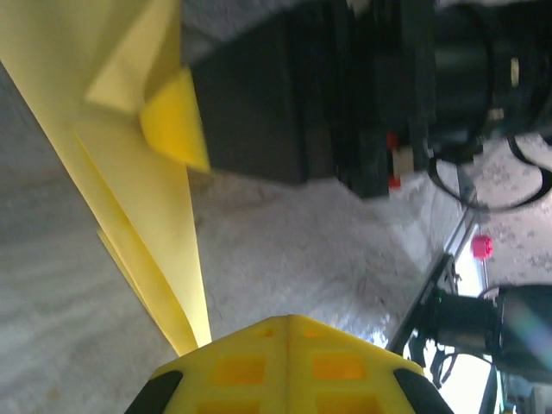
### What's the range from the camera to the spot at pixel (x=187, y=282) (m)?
~0.159 m

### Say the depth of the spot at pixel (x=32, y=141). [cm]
~11.5 cm

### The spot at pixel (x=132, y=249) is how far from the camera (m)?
~0.140 m

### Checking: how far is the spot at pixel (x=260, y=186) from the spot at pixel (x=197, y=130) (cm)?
~8.5 cm

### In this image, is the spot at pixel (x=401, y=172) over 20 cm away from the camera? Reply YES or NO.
NO

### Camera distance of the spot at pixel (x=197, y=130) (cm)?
~11.6 cm

